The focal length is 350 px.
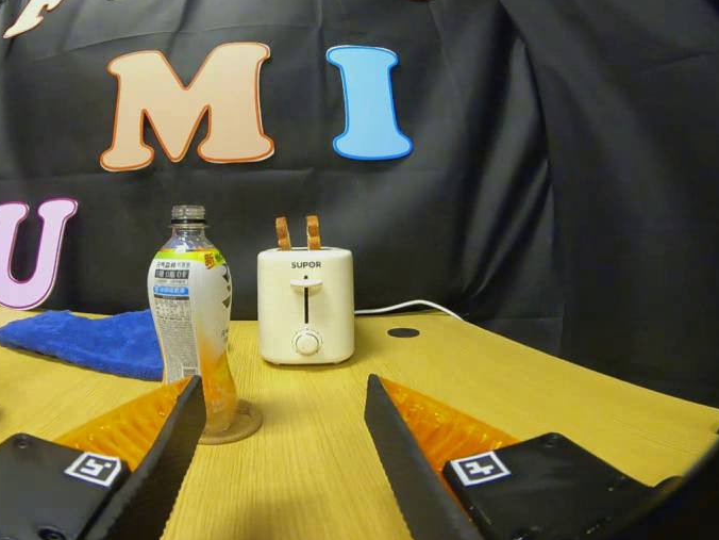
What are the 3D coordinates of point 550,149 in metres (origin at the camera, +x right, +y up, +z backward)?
(0.454, 0.287, -0.654)

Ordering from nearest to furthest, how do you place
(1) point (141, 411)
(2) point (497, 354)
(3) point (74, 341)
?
1. (1) point (141, 411)
2. (3) point (74, 341)
3. (2) point (497, 354)

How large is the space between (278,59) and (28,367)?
788 millimetres

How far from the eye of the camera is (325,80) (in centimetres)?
60.9

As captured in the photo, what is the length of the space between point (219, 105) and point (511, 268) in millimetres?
736

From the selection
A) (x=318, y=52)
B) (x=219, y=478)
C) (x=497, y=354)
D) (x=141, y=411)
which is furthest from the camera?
(x=318, y=52)

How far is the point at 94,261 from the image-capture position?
57.8cm

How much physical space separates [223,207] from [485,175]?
0.548m

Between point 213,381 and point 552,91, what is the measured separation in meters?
0.865

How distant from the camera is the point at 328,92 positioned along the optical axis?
0.614 m

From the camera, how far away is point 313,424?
0.283 meters

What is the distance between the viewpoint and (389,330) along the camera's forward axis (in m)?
0.608

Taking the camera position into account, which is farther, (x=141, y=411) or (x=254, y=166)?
(x=254, y=166)

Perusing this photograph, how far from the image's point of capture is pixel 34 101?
46.3 cm

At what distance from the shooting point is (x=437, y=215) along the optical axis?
0.677 m

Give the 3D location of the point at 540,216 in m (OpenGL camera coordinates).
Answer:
(0.413, 0.120, -0.685)

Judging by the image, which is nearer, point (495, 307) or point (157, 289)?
point (157, 289)

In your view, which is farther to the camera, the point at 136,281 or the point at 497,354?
the point at 136,281

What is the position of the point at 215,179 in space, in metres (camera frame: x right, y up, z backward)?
(-0.280, 0.201, -0.606)

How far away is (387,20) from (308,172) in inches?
18.99

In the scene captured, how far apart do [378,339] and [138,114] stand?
0.708 metres

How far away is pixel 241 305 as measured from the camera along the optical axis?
2.148ft

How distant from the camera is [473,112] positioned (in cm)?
64.3
